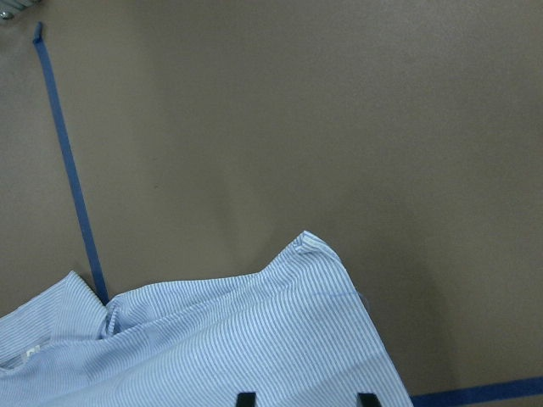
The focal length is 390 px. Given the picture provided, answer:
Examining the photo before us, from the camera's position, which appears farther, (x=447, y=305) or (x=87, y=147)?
(x=87, y=147)

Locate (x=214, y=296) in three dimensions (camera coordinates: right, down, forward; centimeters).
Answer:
(-4.2, 6.8, 28.3)

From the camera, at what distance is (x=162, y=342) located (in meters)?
0.29

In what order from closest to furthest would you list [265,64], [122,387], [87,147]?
[265,64] < [122,387] < [87,147]

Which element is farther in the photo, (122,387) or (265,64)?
(122,387)

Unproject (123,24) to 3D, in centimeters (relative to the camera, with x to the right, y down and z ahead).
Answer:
(-11.9, -14.2, 31.2)

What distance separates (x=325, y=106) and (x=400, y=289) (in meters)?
0.13

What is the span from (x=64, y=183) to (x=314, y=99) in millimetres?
218

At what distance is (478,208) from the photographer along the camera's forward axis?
0.754 feet

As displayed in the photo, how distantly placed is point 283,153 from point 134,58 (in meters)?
0.14

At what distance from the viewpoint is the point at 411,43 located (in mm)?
244

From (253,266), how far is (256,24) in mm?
171

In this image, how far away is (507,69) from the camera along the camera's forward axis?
0.747ft

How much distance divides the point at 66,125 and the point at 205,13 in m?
0.15

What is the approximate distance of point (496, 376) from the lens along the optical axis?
8.86 inches

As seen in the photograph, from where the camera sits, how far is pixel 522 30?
226 millimetres

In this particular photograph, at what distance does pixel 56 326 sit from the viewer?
0.33 m

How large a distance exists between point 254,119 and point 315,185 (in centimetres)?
6.4

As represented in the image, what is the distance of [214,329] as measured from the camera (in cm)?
27.4

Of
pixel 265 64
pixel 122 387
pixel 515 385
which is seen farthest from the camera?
pixel 122 387

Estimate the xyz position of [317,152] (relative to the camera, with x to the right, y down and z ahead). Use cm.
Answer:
(3.0, -3.3, 26.2)

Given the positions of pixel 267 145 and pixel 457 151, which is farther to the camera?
pixel 267 145

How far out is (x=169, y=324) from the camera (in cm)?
29.3
